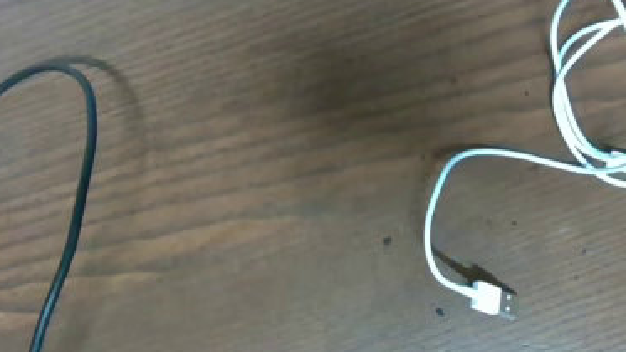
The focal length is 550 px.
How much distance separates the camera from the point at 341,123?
0.305 meters

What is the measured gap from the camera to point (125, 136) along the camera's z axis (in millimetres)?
333

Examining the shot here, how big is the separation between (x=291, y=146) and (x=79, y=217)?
0.422 ft

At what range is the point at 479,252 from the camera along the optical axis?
27.4cm

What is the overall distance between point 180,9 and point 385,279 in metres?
0.201

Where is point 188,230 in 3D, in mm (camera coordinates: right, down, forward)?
(-68, 31, 312)

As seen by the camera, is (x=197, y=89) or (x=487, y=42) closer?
(x=487, y=42)

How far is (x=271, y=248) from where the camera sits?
0.982 feet

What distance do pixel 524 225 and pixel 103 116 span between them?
0.249 metres

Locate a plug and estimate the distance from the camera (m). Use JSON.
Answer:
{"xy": [497, 305], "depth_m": 0.254}

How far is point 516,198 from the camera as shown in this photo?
0.275 m

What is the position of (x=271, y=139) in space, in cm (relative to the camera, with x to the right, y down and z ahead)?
(-2.3, -2.0, 31.2)

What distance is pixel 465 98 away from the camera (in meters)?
0.292

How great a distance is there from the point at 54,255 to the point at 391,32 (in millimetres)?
231

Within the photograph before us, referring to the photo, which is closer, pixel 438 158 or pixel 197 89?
pixel 438 158

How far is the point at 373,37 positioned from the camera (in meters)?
0.311

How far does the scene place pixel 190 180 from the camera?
1.043ft

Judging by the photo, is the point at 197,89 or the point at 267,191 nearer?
the point at 267,191
